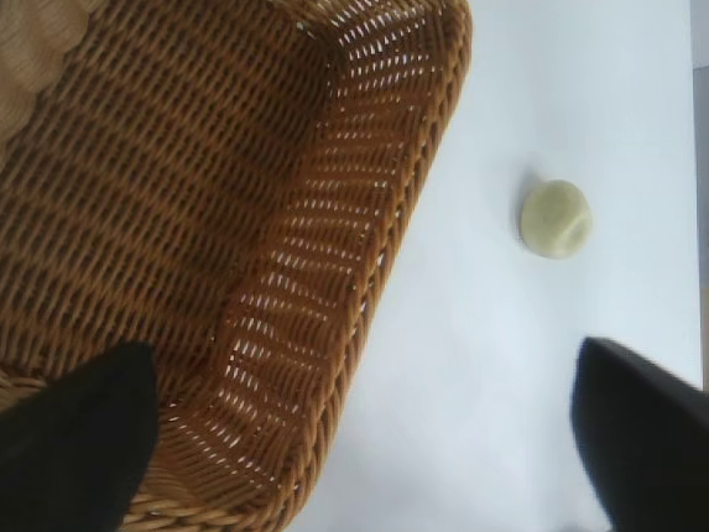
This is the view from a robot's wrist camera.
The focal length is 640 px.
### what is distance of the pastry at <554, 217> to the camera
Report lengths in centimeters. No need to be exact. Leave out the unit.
49

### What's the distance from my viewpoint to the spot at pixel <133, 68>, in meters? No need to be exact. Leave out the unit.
0.30

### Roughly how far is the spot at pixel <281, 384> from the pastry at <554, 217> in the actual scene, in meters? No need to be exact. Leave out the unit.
0.29

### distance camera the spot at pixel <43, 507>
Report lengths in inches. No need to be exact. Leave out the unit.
3

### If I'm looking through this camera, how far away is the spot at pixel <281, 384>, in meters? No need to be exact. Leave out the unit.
0.29

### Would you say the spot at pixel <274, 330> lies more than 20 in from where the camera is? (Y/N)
N

